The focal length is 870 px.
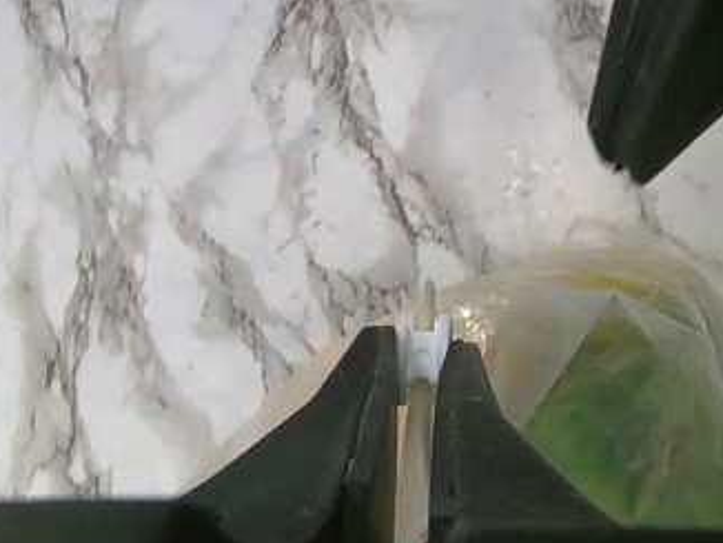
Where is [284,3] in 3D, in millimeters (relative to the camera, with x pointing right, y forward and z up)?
(-39, 450, 138)

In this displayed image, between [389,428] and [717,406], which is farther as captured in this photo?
[717,406]

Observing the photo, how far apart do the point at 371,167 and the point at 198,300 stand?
0.108 m

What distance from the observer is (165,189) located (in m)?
0.456

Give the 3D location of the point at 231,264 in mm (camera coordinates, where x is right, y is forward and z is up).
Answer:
(-62, 433, 3)

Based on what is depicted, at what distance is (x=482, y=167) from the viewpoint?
1.297 ft

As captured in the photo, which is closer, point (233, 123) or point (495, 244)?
point (495, 244)

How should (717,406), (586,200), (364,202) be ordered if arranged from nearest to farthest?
(717,406) → (586,200) → (364,202)

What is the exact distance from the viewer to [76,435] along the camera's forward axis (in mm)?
448

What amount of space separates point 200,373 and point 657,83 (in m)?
0.326

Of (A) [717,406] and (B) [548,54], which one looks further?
(B) [548,54]

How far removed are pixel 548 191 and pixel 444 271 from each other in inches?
2.32

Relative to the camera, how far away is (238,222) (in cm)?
43.6

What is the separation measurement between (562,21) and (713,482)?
0.703ft

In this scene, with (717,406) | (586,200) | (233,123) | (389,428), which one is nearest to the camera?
(389,428)

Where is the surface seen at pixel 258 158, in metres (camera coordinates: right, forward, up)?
(-0.050, 0.439, 0.056)

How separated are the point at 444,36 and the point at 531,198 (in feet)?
0.304

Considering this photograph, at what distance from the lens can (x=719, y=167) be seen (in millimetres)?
356

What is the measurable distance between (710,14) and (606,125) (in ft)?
0.083

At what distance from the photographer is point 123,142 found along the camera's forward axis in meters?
0.470

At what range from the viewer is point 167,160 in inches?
18.05

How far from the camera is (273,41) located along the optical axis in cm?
44.8

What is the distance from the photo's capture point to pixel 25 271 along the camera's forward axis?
0.478m
